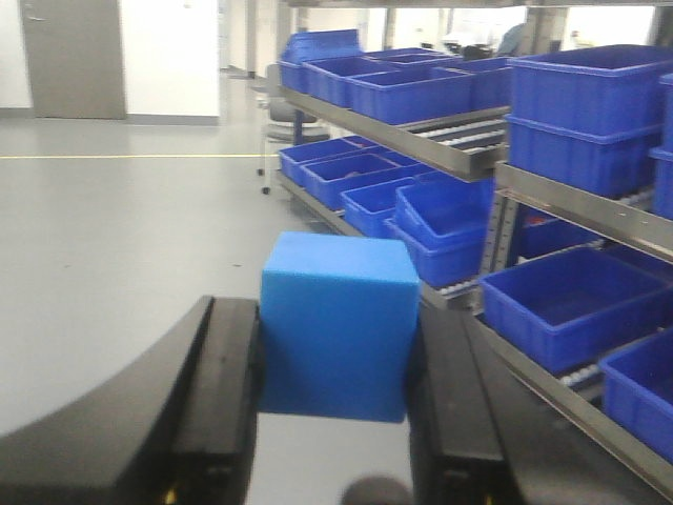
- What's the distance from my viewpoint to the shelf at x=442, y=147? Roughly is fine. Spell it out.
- one hundred seventy-seven centimetres
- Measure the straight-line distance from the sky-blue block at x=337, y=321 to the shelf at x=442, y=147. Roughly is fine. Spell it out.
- one hundred seventy-four centimetres
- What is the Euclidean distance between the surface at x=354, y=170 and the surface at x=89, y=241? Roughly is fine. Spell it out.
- one hundred forty-three centimetres
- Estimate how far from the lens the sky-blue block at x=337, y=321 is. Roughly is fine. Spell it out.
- eleven centimetres
